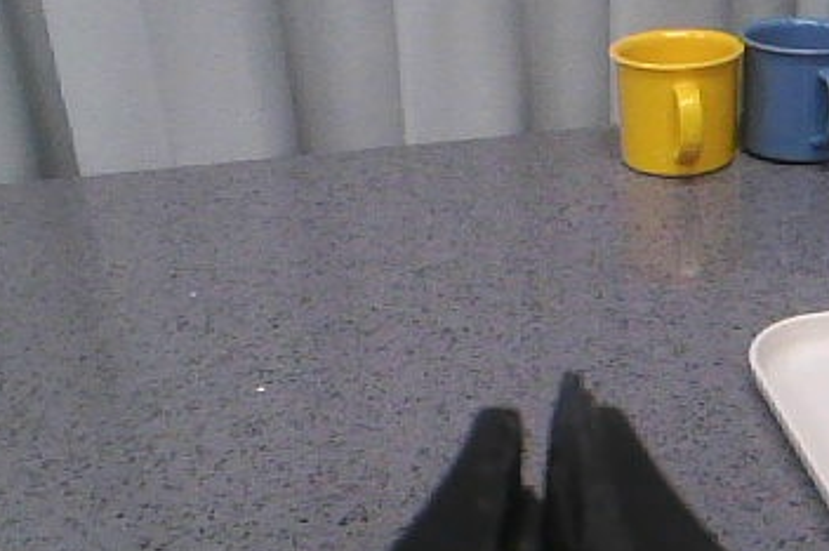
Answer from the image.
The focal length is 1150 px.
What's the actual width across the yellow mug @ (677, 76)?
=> Approximately 7 centimetres.
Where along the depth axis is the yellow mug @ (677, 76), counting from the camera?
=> Roughly 63 centimetres from the viewpoint.
